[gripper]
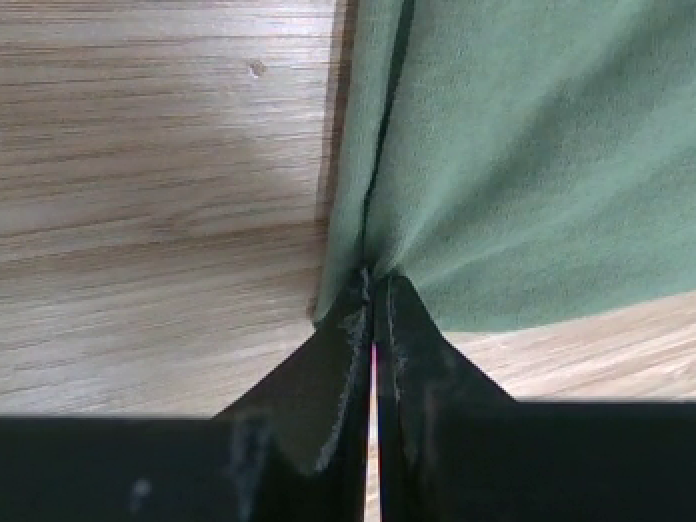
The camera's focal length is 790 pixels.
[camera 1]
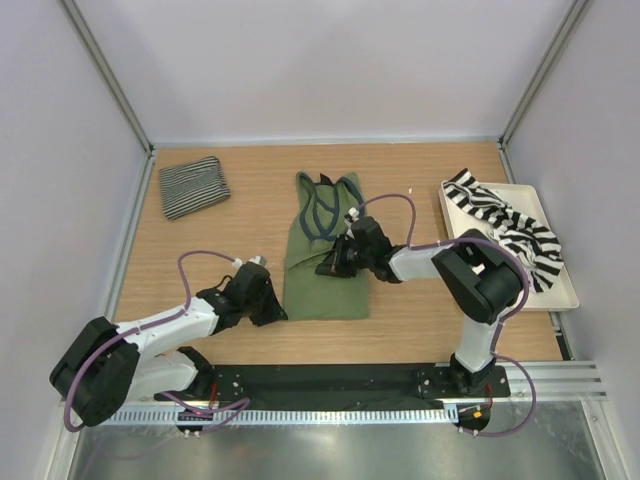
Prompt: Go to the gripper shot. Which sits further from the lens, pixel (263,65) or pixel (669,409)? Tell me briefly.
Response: Pixel (263,65) is farther.

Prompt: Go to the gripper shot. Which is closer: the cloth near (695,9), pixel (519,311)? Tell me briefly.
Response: The cloth near (695,9) sits closer.

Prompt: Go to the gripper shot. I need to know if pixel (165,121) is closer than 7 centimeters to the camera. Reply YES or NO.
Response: NO

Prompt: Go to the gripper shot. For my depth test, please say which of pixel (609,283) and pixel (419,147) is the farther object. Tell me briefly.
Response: Farther: pixel (609,283)

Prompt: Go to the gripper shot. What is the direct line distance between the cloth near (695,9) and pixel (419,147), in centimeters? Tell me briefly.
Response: 6.8 centimeters or so.

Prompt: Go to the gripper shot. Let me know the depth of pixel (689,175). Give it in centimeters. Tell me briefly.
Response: Looks like 17.9 centimeters.

